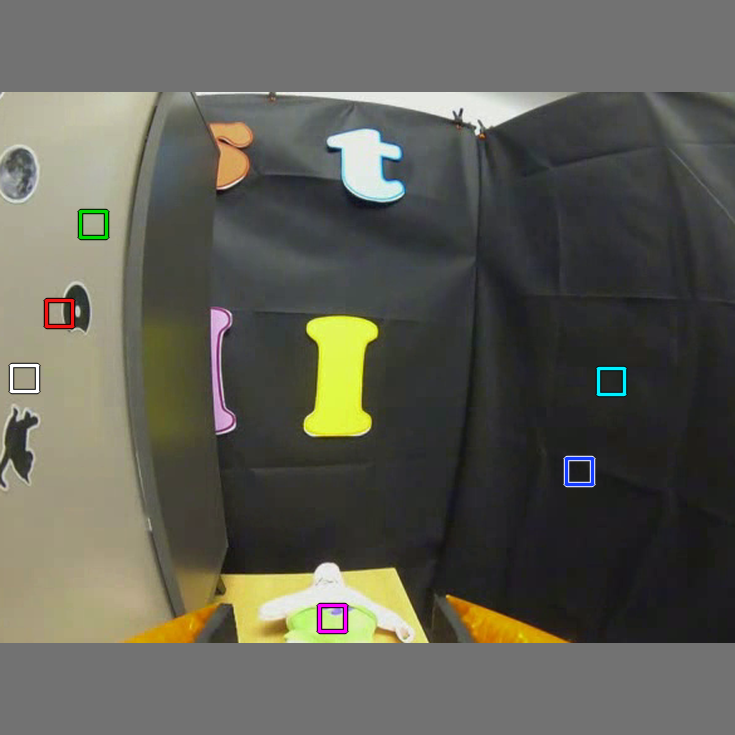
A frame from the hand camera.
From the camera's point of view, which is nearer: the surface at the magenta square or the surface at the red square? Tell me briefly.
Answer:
Going with the surface at the red square.
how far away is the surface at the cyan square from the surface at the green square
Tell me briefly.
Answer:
About 78.3 centimeters.
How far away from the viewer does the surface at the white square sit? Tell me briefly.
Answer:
Looks like 16.7 centimeters.
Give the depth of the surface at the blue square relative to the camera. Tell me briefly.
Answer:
Depth: 67.9 centimeters.
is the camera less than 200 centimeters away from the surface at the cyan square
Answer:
yes
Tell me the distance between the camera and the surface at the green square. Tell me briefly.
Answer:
Roughly 24.6 centimeters from the viewpoint.
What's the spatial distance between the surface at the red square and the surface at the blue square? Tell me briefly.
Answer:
Looks like 81.9 centimeters.
